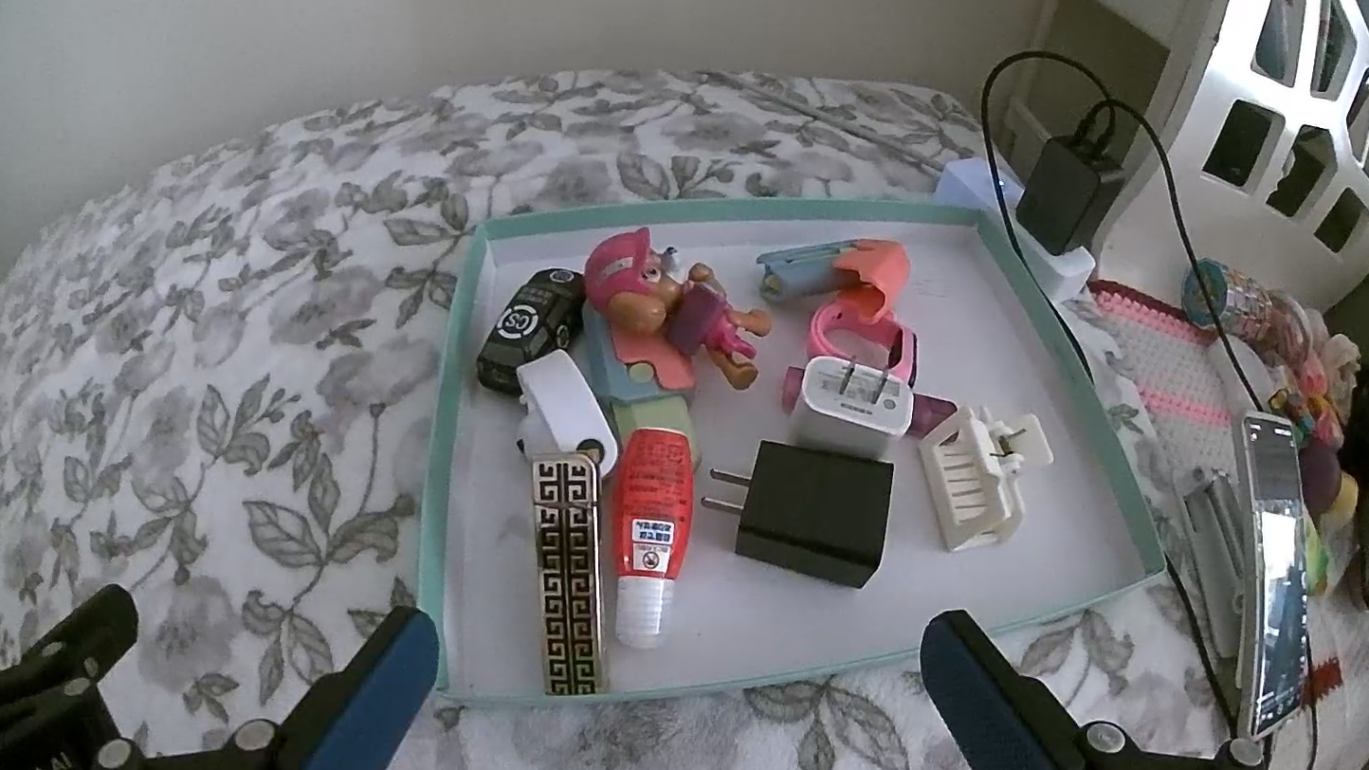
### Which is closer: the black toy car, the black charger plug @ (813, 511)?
black charger plug

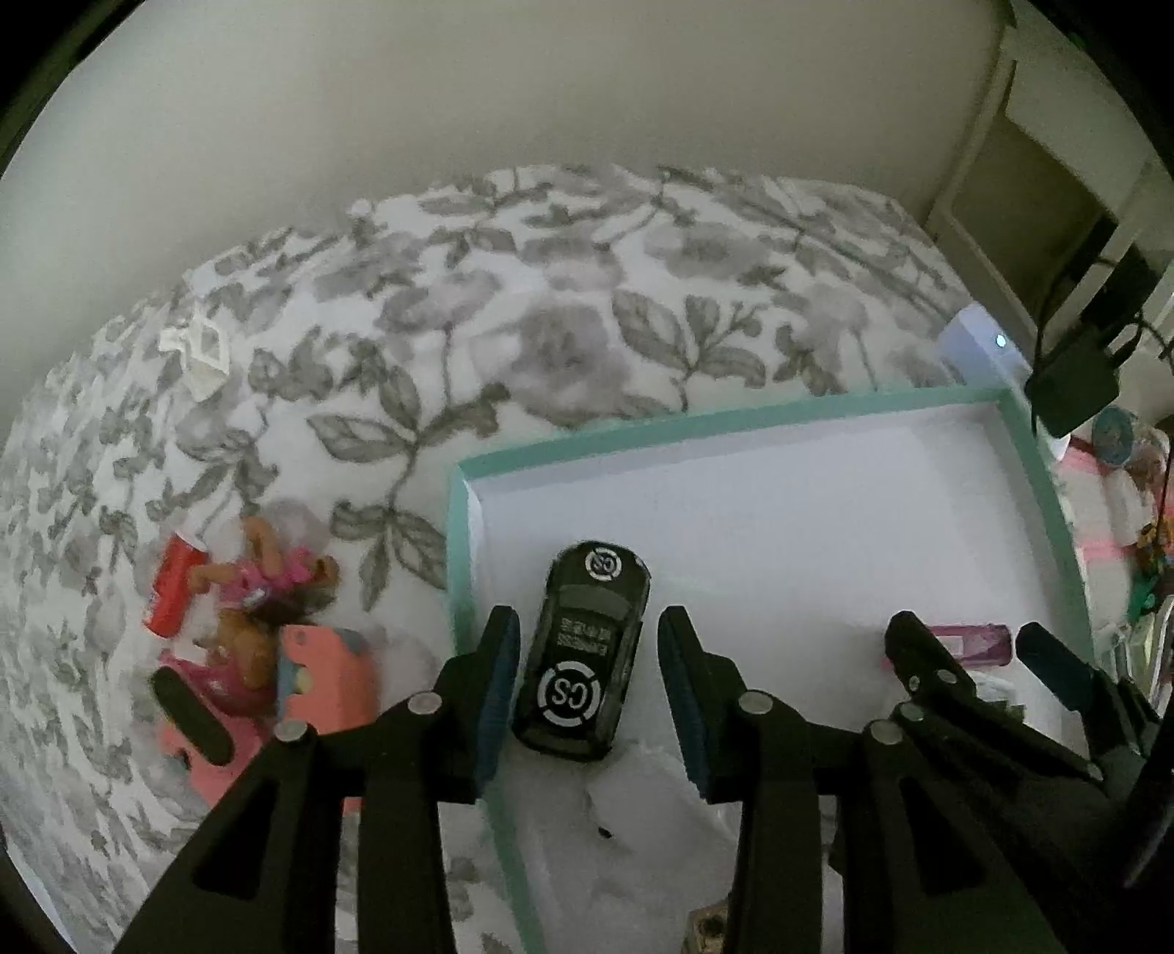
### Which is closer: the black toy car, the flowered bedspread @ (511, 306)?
black toy car

